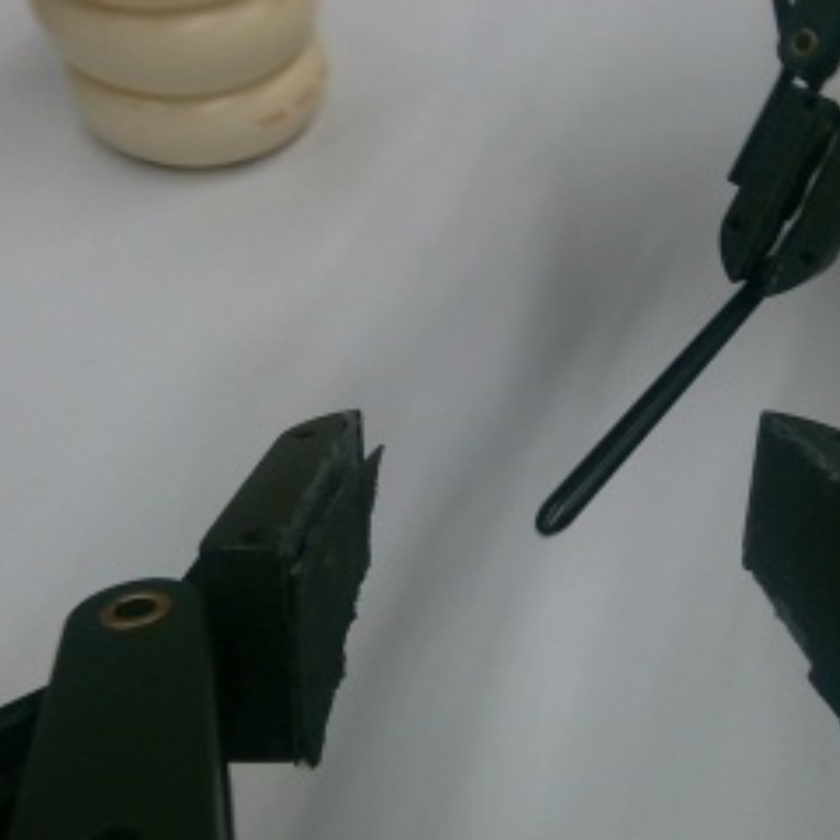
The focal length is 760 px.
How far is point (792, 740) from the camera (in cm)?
20.4
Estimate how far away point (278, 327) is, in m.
0.263
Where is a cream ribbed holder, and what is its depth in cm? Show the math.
Position in the image: (197, 78)
Edge pixels: (75, 84), (323, 84)
Span in pixels = 323 - 75 = 248 px
Physical span: about 9.0 cm
Distance = focal length * physical span / span in pixels = 760 * 9.0 / 248 = 27.6 cm
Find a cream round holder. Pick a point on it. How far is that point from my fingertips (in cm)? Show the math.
Where the fingertips would meet: at (562, 463), depth: about 11.2 cm
Cream round holder: at (218, 131), depth: about 28.2 cm
Ahead = object depth - fingertip depth = 28.2 - 11.2 = 17.0 cm
Right of the fingertips: about -11.2 cm
Down from the fingertips: about -11.4 cm
Straight-line distance = sqrt(ahead^2 + right^2 + down^2) = sqrt(17.0^2 + (-11.2)^2 + (-11.4)^2) = 23.3 cm
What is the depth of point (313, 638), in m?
0.076
